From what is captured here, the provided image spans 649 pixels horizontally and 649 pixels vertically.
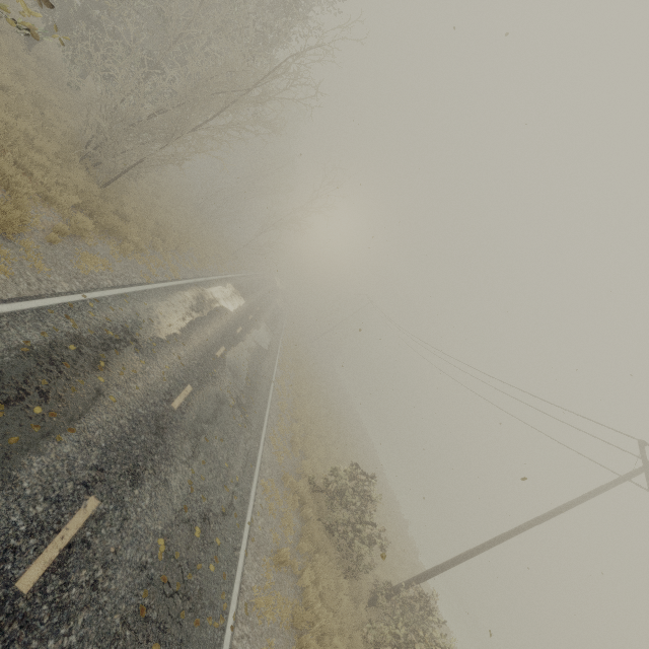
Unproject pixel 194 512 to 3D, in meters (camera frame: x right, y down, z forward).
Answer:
(-2.84, 4.10, 7.07)

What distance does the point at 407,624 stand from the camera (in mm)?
10695

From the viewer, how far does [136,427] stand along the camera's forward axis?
7027 mm

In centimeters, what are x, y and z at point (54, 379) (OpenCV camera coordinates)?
(-498, 102, 598)

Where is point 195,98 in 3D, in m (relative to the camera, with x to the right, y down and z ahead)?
(-5.21, -9.10, 13.09)

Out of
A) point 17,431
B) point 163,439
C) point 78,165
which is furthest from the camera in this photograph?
point 78,165

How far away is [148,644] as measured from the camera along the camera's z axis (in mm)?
4699

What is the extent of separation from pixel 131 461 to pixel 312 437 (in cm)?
1348

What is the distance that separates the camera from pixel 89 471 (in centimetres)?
547

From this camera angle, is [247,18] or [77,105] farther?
[77,105]

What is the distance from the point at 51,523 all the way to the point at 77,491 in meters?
0.61

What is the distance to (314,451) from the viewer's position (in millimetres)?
18359

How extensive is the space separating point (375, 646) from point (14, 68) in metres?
25.9

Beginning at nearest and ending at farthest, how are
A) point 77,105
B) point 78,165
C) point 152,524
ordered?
point 152,524 < point 78,165 < point 77,105

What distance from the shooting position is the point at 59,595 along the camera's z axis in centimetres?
409

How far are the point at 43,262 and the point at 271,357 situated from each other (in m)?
15.3

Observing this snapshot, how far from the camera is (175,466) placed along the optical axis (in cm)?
739

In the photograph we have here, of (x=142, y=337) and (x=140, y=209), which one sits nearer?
(x=142, y=337)

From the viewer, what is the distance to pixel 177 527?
6.42 m

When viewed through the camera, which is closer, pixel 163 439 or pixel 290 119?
pixel 163 439

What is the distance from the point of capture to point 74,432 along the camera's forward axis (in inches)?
222
